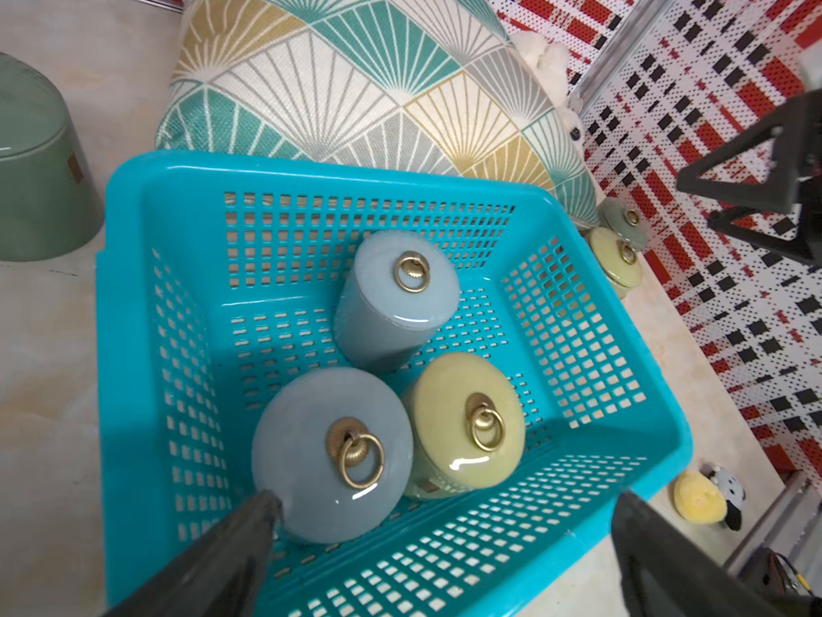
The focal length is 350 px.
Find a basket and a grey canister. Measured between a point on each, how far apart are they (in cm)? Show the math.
Basket: pixel (236, 235), depth ≈ 23.6 cm
Grey canister: pixel (334, 435), depth ≈ 17.2 cm
Difference in the image plane ≈ 13.4 cm
Depth difference = 23.6 − 17.2 = 6.4 cm
Distance = √(difference in the image plane² + depth difference²) = √(13.4² + 6.4²) = 14.8 cm
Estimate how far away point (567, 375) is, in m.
0.363
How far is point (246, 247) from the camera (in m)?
0.246
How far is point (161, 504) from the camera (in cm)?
12.8
